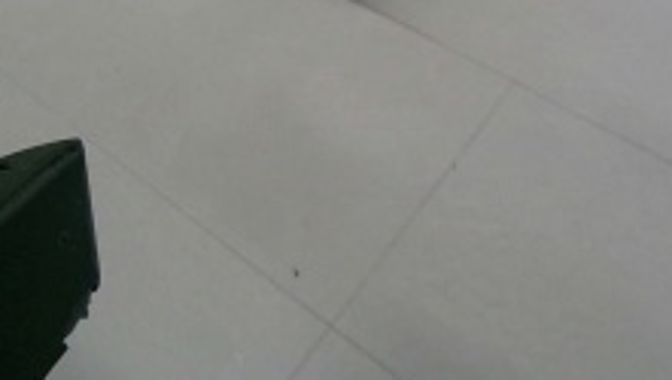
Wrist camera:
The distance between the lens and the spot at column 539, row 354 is 0.172 m.
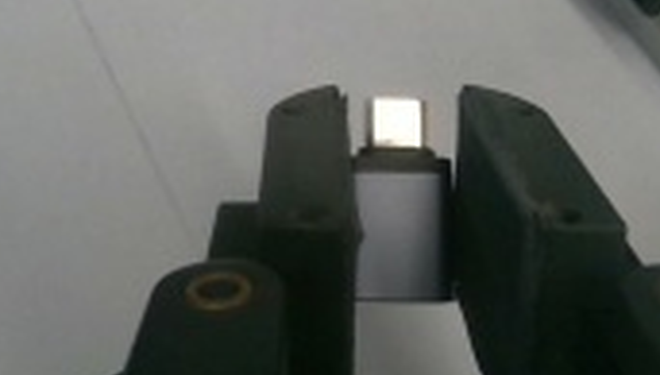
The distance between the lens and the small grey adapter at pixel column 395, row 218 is 0.092 m.
